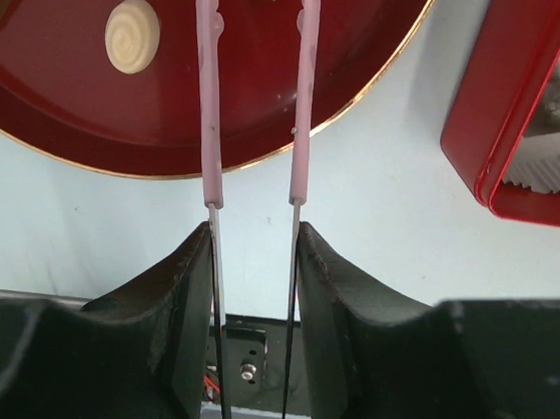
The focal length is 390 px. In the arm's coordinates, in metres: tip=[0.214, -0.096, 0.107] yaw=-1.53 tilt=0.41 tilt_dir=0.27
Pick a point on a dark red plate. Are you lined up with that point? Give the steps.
Dark red plate: at (39, 79)
Going straight down, the gripper lands at: (269, 154)
Error right in the picture ≈ -0.140 m
Error up in the picture ≈ 0.033 m
Picture right, in the arm's axes = (cos(yaw), sin(yaw)) = (cos(-1.53), sin(-1.53)) = (0.041, -0.999)
Picture up, in the arm's axes = (-sin(yaw), cos(yaw)) = (0.999, 0.041)
Move = error right × picture right + error up × picture up = -0.140 × (0.041, -0.999) + 0.033 × (0.999, 0.041) = (0.027, 0.141) m
New position = tip + move = (0.214, -0.096) + (0.027, 0.141) = (0.241, 0.045) m
Distance to move = √(0.027² + 0.141²) = 0.144 m
Lined up (within 0.02 m)? 0.144 ≥ 0.02, so no
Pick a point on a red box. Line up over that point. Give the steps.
Red box: at (531, 14)
Going straight down, the gripper lands at: (269, 154)
Error right in the picture ≈ 0.106 m
Error up in the picture ≈ 0.073 m
Picture right, in the arm's axes = (cos(yaw), sin(yaw)) = (cos(-1.53), sin(-1.53)) = (0.041, -0.999)
Picture up, in the arm's axes = (-sin(yaw), cos(yaw)) = (0.999, 0.041)
Move = error right × picture right + error up × picture up = 0.106 × (0.041, -0.999) + 0.073 × (0.999, 0.041) = (0.077, -0.103) m
New position = tip + move = (0.214, -0.096) + (0.077, -0.103) = (0.291, -0.199) m
Distance to move = √(0.077² + (-0.103)²) = 0.129 m
Lined up before the move (within 0.02 m)? 0.129 ≥ 0.02, so no
